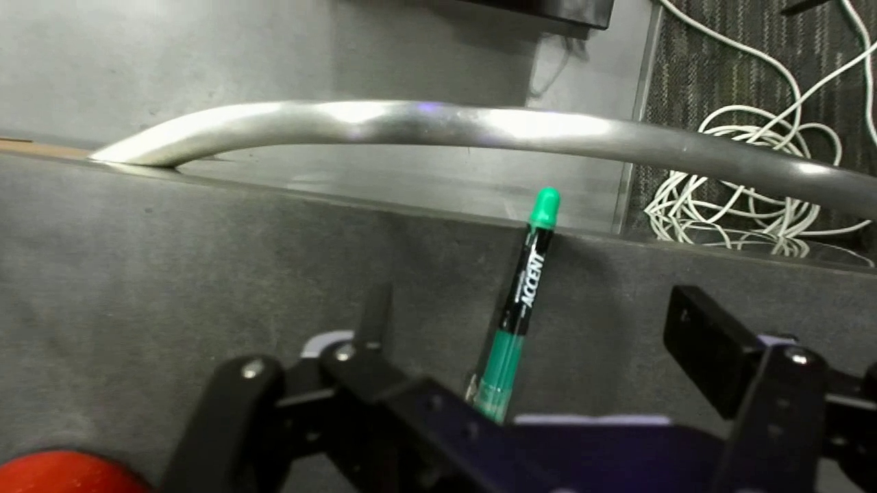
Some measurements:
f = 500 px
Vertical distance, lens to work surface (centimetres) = 19.3
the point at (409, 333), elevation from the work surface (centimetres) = 0.0
